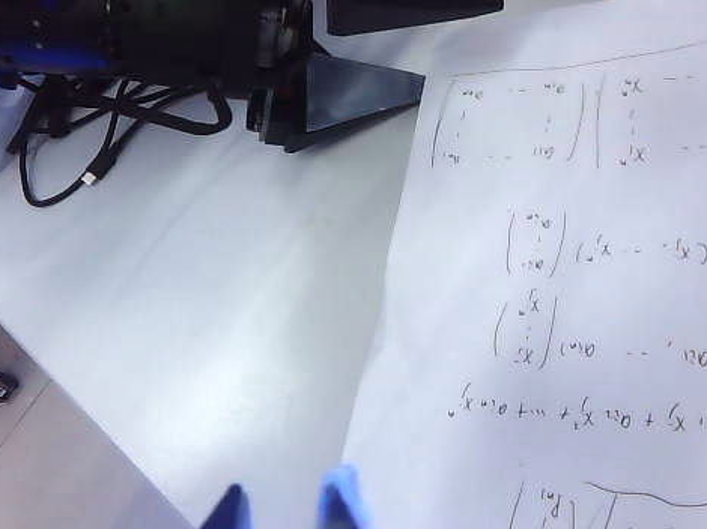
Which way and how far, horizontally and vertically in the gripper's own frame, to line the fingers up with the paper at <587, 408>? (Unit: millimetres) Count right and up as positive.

+95, -108

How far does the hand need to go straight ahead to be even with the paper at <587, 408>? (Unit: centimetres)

12.1

